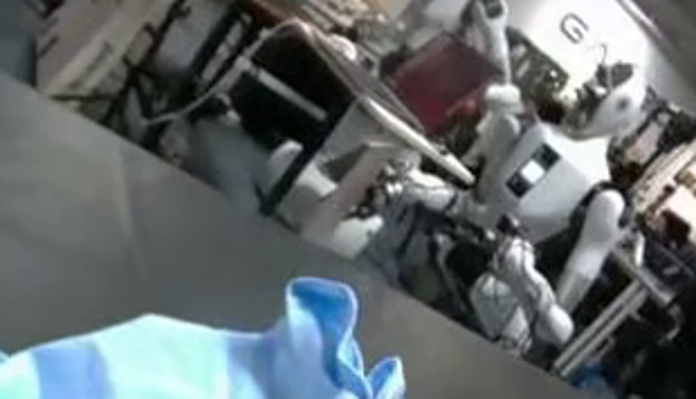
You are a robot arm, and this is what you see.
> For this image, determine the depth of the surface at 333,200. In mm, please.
Approx. 1899 mm.
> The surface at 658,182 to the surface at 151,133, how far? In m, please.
Approx. 1.737 m.
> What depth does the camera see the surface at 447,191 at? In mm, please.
Approx. 2307 mm.
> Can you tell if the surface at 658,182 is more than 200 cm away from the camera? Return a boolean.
True
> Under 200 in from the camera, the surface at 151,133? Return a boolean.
True
